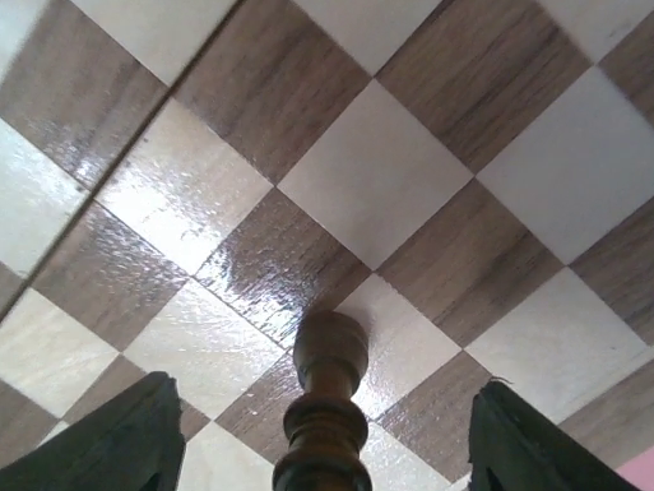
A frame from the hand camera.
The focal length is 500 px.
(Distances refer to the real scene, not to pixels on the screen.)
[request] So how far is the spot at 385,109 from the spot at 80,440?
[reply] 7.7 cm.
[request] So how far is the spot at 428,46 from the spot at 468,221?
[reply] 3.7 cm.
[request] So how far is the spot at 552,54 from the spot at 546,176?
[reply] 2.4 cm.
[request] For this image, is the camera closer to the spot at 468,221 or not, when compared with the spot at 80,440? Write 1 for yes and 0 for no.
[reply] 0
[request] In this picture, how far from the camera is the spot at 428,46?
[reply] 9.6 cm.
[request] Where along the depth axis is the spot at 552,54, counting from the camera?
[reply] 9.4 cm.
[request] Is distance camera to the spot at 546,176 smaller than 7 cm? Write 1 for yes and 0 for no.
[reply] 0
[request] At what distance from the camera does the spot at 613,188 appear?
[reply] 10.3 cm.
